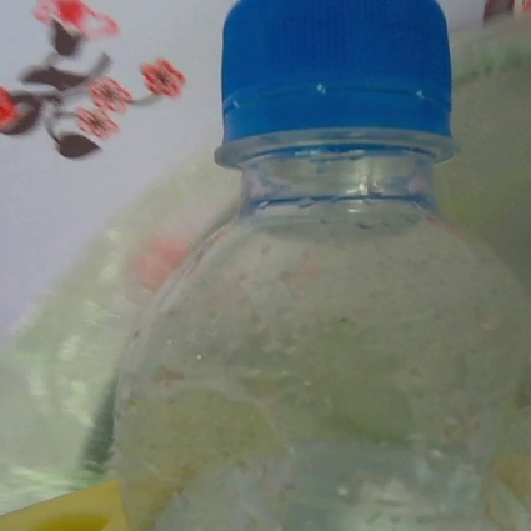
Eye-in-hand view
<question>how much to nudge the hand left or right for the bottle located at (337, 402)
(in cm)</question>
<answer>left by 0.1 cm</answer>
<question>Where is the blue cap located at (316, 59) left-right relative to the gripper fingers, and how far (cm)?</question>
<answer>left by 0.4 cm</answer>
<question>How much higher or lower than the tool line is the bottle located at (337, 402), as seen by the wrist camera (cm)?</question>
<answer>up by 3.6 cm</answer>
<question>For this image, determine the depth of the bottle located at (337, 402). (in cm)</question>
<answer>5.7 cm</answer>
